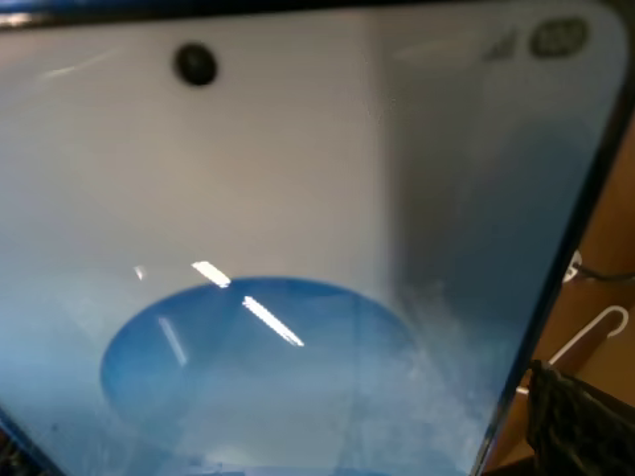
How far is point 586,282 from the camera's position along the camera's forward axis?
2.218 feet

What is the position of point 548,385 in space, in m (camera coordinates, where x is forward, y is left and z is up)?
(0.087, -0.048, -0.031)

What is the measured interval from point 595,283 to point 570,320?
0.074 m

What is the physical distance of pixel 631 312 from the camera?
812 millimetres

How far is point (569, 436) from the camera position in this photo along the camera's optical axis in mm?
79

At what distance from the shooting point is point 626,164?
57.3 cm

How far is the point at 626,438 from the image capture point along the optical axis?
6.5 cm

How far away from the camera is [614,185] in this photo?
58.2 cm

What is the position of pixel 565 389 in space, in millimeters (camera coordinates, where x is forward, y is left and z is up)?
(81, -48, -29)

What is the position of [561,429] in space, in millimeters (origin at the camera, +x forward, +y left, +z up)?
(81, -47, -37)

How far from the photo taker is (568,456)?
0.266 ft

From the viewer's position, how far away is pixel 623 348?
0.804 metres

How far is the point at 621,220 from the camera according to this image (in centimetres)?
63.5
